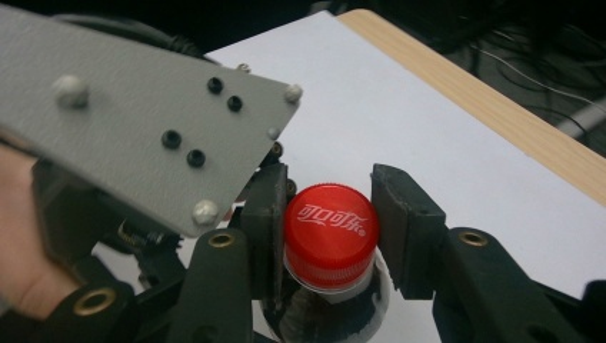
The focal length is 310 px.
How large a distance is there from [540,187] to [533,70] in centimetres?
133.3

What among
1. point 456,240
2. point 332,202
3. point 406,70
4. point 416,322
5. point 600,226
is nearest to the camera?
point 456,240

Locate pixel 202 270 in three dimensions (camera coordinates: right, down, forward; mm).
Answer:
(-19, 19, 60)

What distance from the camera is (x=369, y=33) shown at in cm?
52.5

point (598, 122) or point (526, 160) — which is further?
point (598, 122)

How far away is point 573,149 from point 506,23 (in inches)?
57.21

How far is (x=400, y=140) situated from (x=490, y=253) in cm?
31.5

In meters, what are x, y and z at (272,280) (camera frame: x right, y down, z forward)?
(-0.007, 0.028, 0.078)

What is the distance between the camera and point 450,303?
0.07 metres

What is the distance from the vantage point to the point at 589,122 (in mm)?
1143

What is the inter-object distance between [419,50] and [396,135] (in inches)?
8.37

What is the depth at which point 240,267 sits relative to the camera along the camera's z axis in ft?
0.20

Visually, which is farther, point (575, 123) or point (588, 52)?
point (588, 52)

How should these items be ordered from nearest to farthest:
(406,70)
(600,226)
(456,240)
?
(456,240) < (600,226) < (406,70)

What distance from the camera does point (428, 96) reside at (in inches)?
16.13

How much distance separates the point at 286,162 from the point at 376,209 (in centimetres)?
25.8

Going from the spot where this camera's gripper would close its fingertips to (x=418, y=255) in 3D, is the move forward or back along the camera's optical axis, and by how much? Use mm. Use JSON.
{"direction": "back", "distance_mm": 35}

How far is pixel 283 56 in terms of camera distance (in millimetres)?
462

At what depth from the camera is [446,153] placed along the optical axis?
354 millimetres

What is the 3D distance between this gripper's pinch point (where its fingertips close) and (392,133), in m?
0.28

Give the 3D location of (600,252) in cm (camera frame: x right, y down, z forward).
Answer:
(27.7, 7.4, 28.6)

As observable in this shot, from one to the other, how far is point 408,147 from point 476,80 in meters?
0.20

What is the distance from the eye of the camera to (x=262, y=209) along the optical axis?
0.07 m

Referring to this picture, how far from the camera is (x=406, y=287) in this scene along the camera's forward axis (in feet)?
0.26

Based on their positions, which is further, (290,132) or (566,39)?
(566,39)

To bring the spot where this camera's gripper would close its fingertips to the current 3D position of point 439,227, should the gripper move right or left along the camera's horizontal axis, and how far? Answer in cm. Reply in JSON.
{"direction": "right", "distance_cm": 2.4}

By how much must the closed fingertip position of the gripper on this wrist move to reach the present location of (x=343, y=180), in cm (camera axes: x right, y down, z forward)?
(3.6, 0.1, 22.3)
